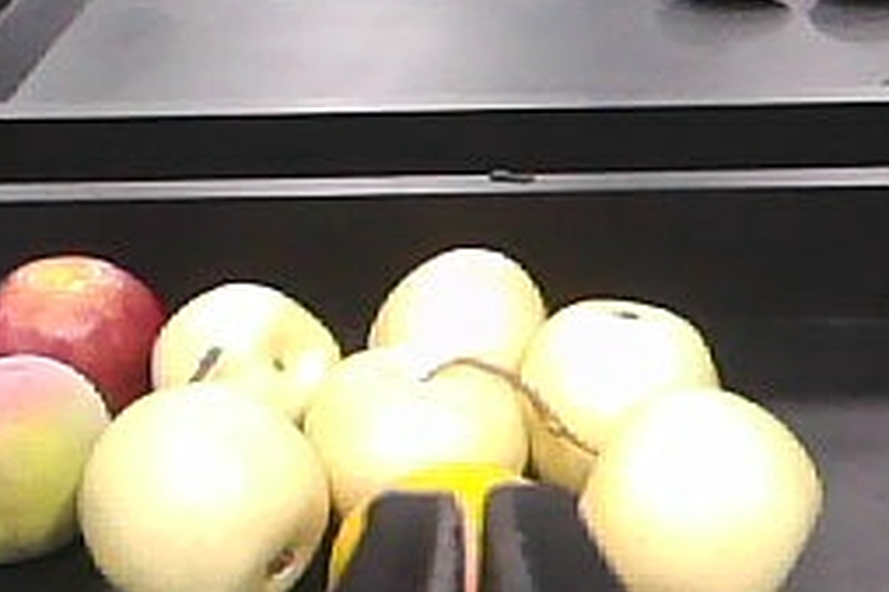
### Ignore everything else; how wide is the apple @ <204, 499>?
The apple @ <204, 499> is approximately 0.084m in width.

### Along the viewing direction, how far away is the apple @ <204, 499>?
Seen from the camera, the apple @ <204, 499> lies at a depth of 0.581m.

